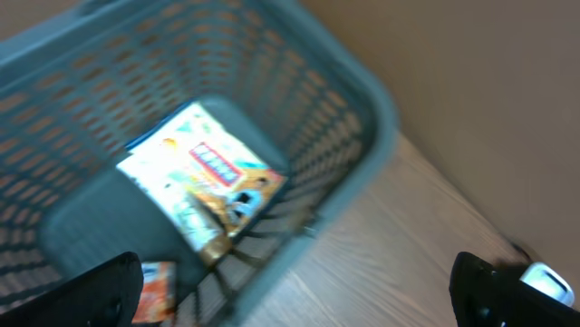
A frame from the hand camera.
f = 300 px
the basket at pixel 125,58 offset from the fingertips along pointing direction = 27.3 centimeters
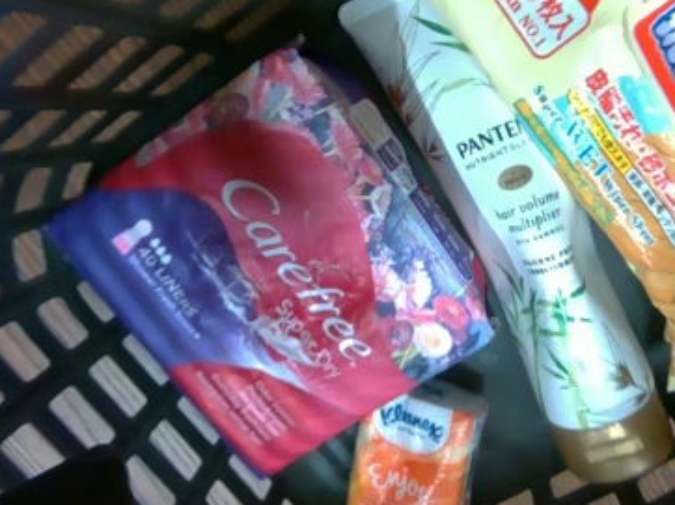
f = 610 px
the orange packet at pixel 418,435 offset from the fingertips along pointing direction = 13.3 centimeters
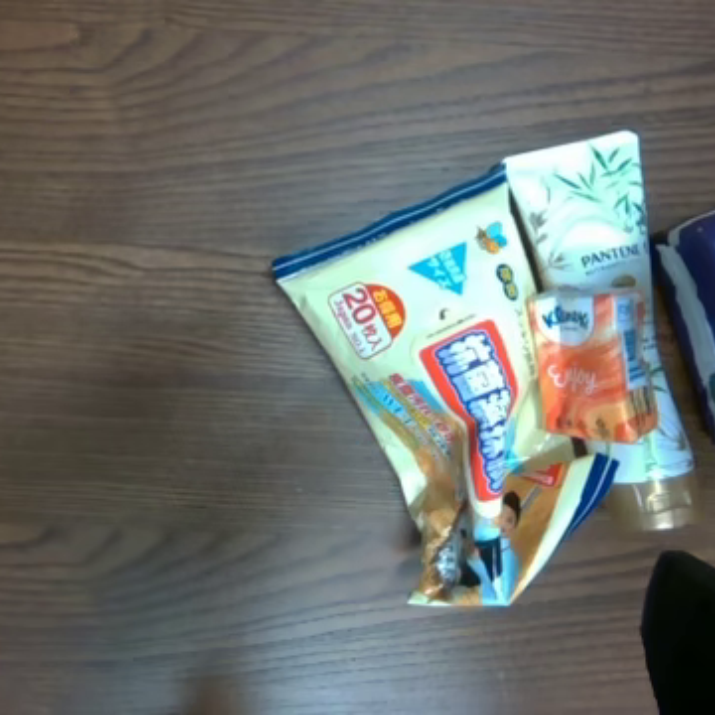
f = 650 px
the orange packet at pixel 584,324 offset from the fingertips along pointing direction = 21.7 centimeters
